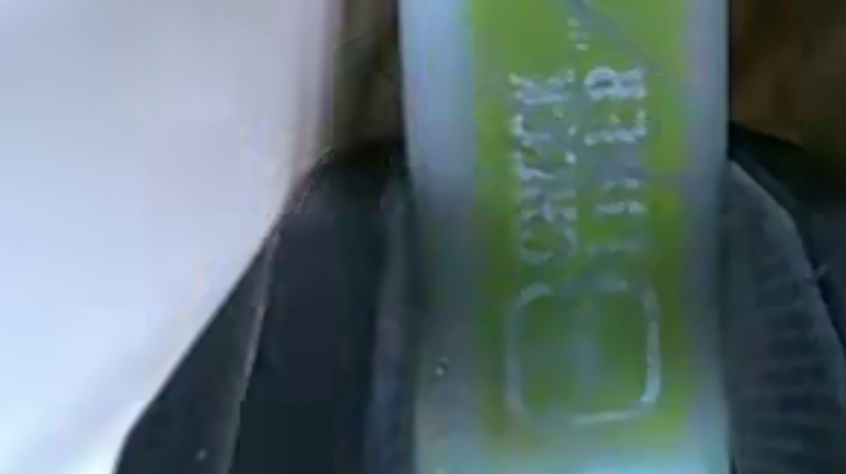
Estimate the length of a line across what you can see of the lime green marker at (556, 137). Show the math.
Real size ≈ 2.4 cm
Edges: (405, 140), (724, 135)
Size in the image = √((724 - 405)² + (140 - 135)²) = 319 px
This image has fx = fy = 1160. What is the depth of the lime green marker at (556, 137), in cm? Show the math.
Depth = focal length · real size / size in the image = 1160 · 2.4 / 319 = 8.7 cm
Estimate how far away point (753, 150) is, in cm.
8.8
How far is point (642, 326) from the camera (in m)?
0.088
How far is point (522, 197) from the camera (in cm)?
8.7
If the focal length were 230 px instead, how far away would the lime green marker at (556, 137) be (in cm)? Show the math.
Depth = focal length · real size / size in the image = 230 · 2.4 / 319 = 1.7 cm
